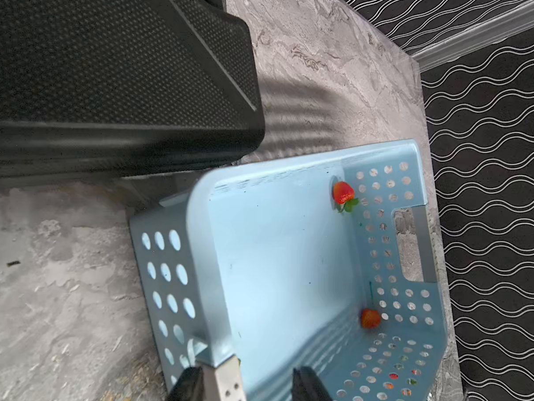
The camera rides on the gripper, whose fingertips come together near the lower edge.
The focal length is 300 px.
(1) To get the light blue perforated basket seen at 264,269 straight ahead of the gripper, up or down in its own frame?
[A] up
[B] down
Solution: [B]
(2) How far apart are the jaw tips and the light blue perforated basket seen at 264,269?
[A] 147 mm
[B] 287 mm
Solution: [A]
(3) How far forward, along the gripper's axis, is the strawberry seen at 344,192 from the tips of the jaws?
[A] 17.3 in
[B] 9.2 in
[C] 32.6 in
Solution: [B]
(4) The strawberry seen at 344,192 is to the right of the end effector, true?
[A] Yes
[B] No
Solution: [A]
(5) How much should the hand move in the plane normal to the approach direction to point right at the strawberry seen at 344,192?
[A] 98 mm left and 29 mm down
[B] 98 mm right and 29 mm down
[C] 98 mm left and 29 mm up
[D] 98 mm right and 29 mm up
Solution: [B]
